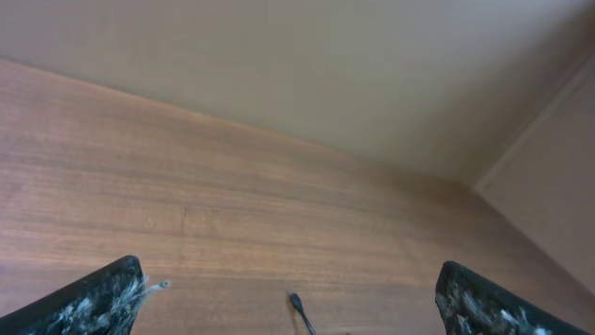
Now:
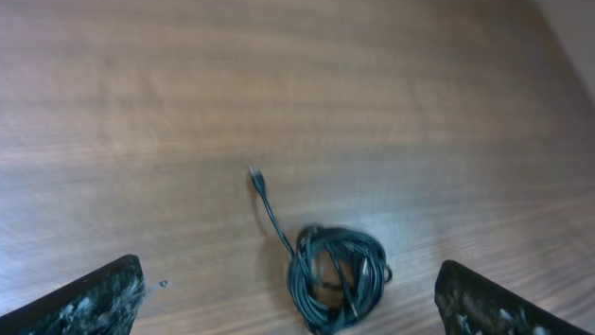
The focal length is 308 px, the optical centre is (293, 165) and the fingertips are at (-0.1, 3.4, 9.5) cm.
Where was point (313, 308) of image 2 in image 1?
out of view
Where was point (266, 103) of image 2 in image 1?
[295, 245]
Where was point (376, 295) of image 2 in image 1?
out of view
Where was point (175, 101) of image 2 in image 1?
[230, 239]
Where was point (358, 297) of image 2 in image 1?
out of view
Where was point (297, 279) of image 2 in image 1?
out of view
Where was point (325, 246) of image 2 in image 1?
out of view
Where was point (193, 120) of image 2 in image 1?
[243, 252]
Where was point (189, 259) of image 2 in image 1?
out of view
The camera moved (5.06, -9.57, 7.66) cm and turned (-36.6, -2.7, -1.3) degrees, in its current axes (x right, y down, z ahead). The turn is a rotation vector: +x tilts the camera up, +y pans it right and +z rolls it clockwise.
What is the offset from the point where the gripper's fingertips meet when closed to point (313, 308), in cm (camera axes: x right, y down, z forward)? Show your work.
In image 1: out of view, so can't triangulate
Depth by eye: about 25.4 cm
Right of the camera = (x - centre x) * depth / focal length = (313 - 293) * 25.4 / 308 = 1.6 cm
Down from the camera = (y - centre y) * depth / focal length = (308 - 165) * 25.4 / 308 = 11.8 cm
From the fingertips = (right, down, depth) - fingertips = (1.6, 11.8, 25.4) - (-0.1, 3.4, 9.5) = (1.7, 8.4, 15.9) cm
Would closing now pinch that exact spot? no
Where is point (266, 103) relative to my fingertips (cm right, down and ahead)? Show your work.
In image 1: (295, 245)
Lens distortion: small
Without the rotation = (295, 245) rotated by (36.6, 2.7, 1.3) degrees = (311, 40)
Shift in y = 40 - 103 = -63 px
Pixels from centre = 40 - 165 = -125 px
Depth = (focal length * move down - pixels from centre * move ahead) / shift = (308 * (-9.57) - (-125) * 7.66) / (-63) = (-2947.56 - (-957.5)) / (-63) = -1990.06 / (-63) = 31.6 cm
Right of the camera = (x - centre x) * depth / focal length = (266 - 293) * 31.6 / 308 = -2.8 cm
Down from the camera = (y - centre y) * depth / focal length = (103 - 165) * 31.6 / 308 = -6.4 cm
From the fingertips = (right, down, depth) - fingertips = (-2.8, -6.4, 31.6) - (-0.1, 3.4, 9.5) = (-2.7, -9.8, 22.1) cm
Would closing now pinch that exact spot? no
